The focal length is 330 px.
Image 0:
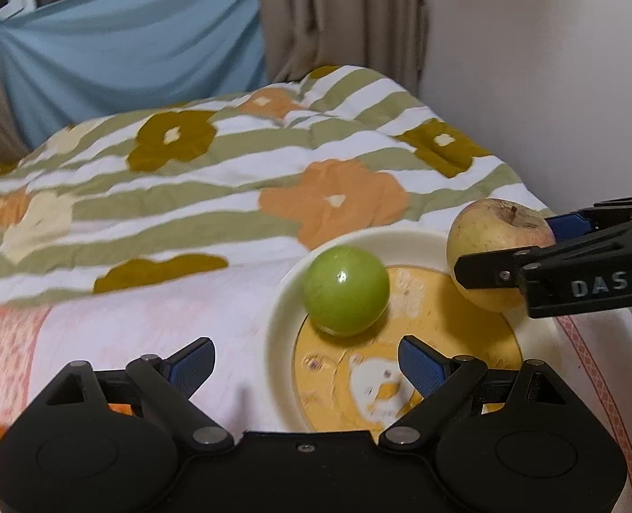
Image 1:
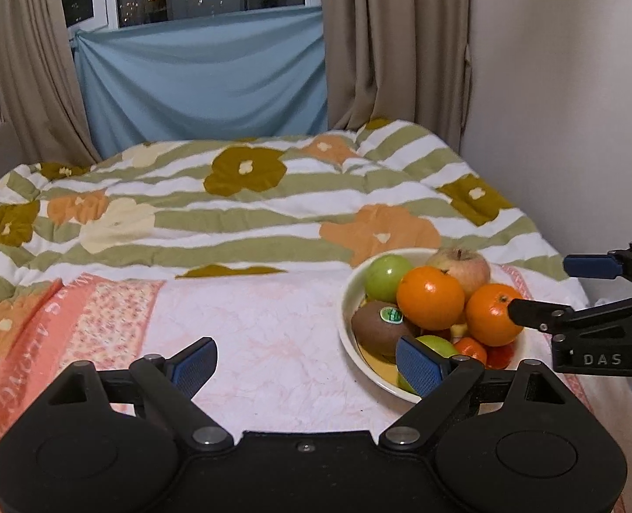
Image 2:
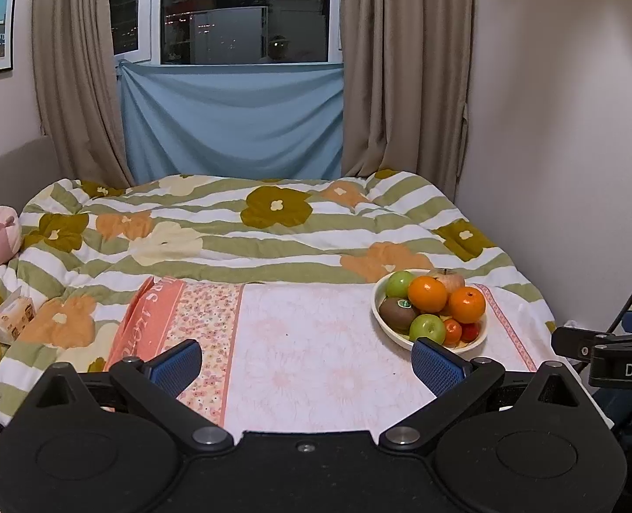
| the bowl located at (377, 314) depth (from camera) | 46.8 cm |
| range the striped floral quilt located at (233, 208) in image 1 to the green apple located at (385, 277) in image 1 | 60.2 cm |
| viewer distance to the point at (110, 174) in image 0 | 68.9 cm |
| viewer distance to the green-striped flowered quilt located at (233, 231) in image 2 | 106.8 cm |
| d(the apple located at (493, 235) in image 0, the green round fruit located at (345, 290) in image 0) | 9.1 cm |
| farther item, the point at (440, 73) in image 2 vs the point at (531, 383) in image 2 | The point at (440, 73) in image 2 |
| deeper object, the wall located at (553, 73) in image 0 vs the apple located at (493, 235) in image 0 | The wall |
